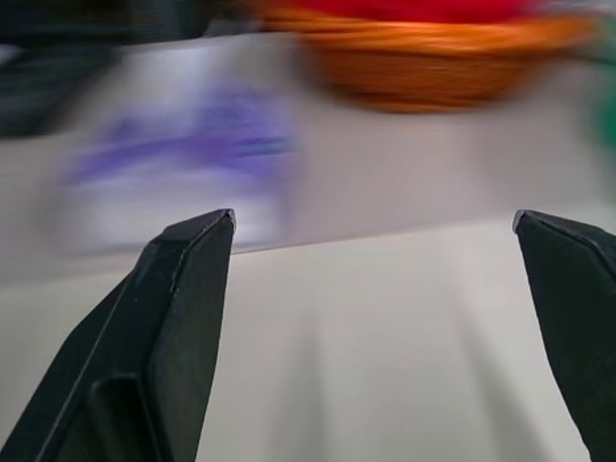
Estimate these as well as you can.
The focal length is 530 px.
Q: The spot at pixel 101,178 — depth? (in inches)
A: Somewhere near 10.4 in.
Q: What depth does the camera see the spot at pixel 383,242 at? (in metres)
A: The camera is 0.263 m from the spot at pixel 383,242.
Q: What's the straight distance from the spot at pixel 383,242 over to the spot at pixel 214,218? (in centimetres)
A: I'd say 17.6 cm.
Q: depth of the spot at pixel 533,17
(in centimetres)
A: Looks like 32.3 cm.
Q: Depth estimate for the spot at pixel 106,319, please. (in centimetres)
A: About 7.0 cm.
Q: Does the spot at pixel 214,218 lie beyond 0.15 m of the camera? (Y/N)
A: N.
